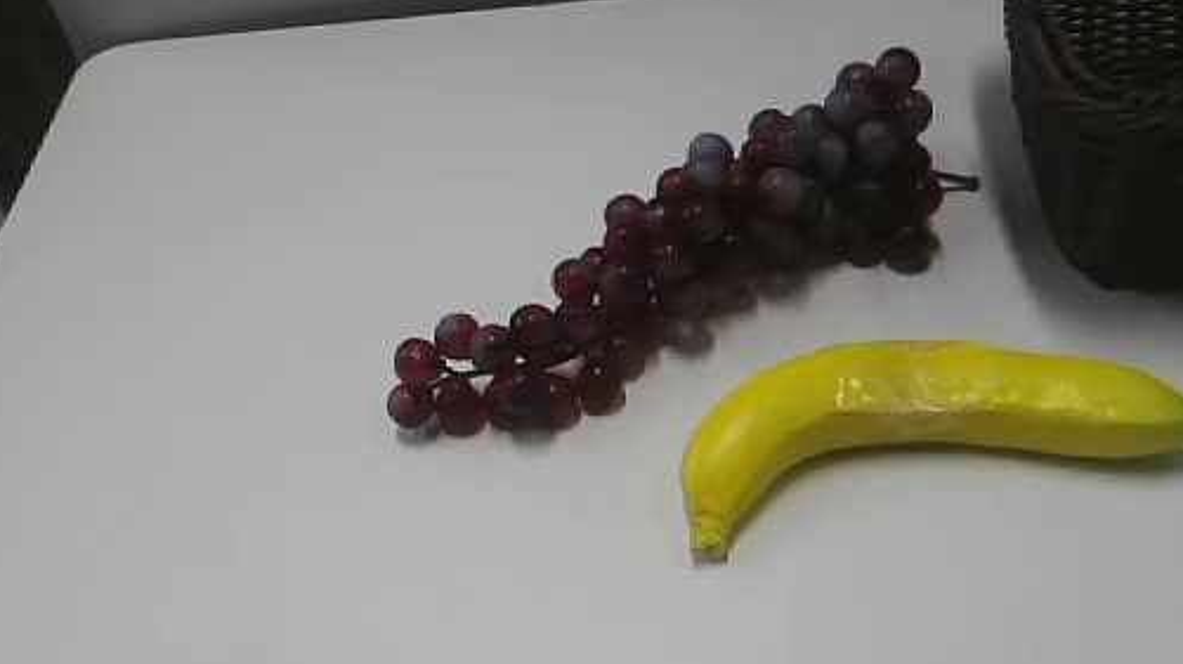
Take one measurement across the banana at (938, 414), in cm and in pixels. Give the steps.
Actual size ≈ 15.9 cm
Edge pixels: (681, 476), (1133, 368)
Size in pixels = √((1133 - 681)² + (476 - 368)²) = 465 px
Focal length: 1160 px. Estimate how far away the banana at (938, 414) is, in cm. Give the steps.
Depth = focal length · actual size / size in pixels = 1160 · 15.9 / 465 = 39.7 cm
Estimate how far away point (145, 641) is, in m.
0.404
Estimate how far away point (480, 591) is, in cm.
40.3
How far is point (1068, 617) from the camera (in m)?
0.374
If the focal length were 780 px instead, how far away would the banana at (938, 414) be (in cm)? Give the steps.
Depth = focal length · actual size / size in pixels = 780 · 15.9 / 465 = 26.7 cm
